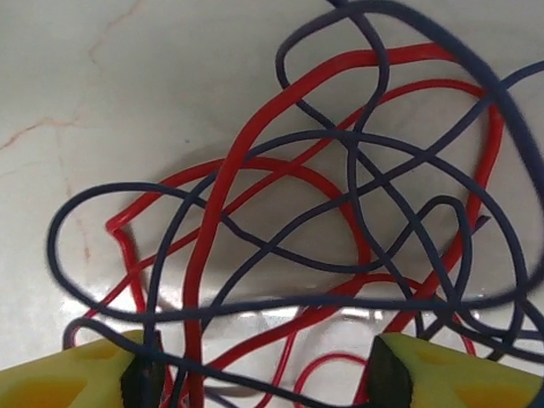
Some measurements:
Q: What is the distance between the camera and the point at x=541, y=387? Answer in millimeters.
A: 65 millimeters
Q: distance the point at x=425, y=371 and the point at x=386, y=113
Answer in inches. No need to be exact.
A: 2 inches
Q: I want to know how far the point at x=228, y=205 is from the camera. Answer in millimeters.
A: 110 millimeters
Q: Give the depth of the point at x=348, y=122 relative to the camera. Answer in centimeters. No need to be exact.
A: 10 centimeters
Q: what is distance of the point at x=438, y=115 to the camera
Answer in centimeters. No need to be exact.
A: 10 centimeters
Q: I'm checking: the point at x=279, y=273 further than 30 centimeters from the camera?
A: no
